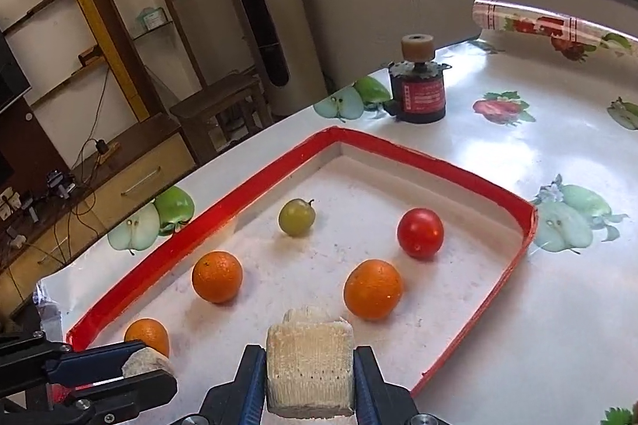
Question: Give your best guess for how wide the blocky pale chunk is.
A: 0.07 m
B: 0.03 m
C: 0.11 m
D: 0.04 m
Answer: B

